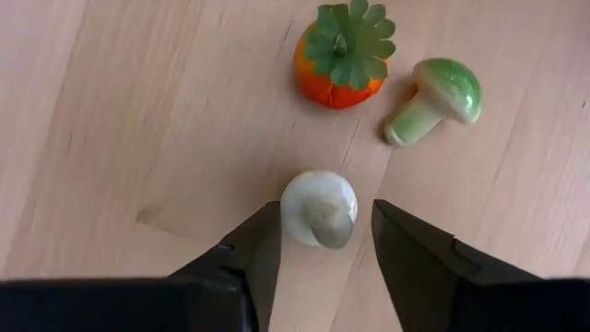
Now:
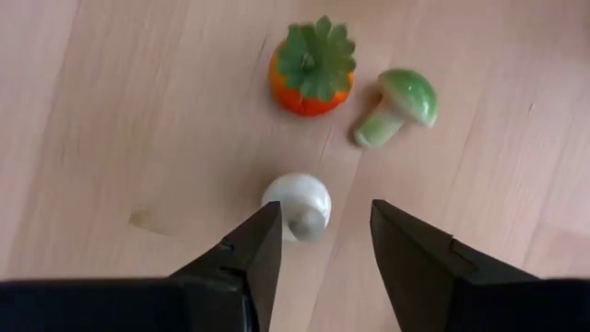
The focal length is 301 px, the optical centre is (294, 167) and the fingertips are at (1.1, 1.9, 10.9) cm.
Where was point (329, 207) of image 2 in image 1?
[355, 209]
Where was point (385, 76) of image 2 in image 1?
[424, 65]
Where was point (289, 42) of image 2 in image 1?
[320, 23]
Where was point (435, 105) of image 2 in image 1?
[480, 98]
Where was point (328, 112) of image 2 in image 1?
[358, 105]
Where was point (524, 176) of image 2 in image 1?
[573, 182]
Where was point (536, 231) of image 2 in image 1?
[586, 244]
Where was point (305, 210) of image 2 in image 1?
[328, 211]
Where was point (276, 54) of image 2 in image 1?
[303, 38]
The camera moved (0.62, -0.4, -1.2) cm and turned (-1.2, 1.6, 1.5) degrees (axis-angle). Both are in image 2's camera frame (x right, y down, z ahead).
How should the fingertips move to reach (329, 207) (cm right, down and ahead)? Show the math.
Same point in image 1: (355, 209)
Lens distortion: small
Corrected for the turn = (355, 209) rotated by (1.2, -1.6, -1.5) degrees = (347, 201)
Parallax in x = 347 - 329 = 18 px
Pixels from centre = 347 - 294 = 53 px
Depth = (focal length × move right - pixels from centre × move ahead) / parallax = (301 × 0.62 - 53 × (-1.2)) / 18 = (186.62 - (-63.6)) / 18 = 250.22 / 18 = 13.9 cm
Right of the camera = (x - centre x) × depth / focal length = (329 - 294) × 13.9 / 301 = 1.6 cm
Down from the camera = (y - centre y) × depth / focal length = (207 - 167) × 13.9 / 301 = 1.8 cm
From the fingertips = (right, down, depth) - fingertips = (1.6, 1.8, 13.9) - (1.1, 1.9, 10.9) = (0.5, -0.1, 3.0) cm
Would closing now pinch that exact spot? no
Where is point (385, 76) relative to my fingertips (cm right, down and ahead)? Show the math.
Same point in image 1: (424, 65)
Lens distortion: small
Corrected for the turn = (424, 65) rotated by (1.2, -1.6, -1.5) degrees = (412, 56)
Parallax in x = 412 - 385 = 27 px
Pixels from centre = 412 - 294 = 118 px
Depth = (focal length × move right - pixels from centre × move ahead) / parallax = (301 × 0.62 - 118 × (-1.2)) / 27 = (186.62 - (-141.6)) / 27 = 328.22 / 27 = 12.2 cm
Right of the camera = (x - centre x) × depth / focal length = (385 - 294) × 12.2 / 301 = 3.7 cm
Down from the camera = (y - centre y) × depth / focal length = (76 - 167) × 12.2 / 301 = -3.7 cm
From the fingertips = (right, down, depth) - fingertips = (3.7, -3.7, 12.2) - (1.1, 1.9, 10.9) = (2.6, -5.6, 1.3) cm
Would closing now pinch that exact spot? no
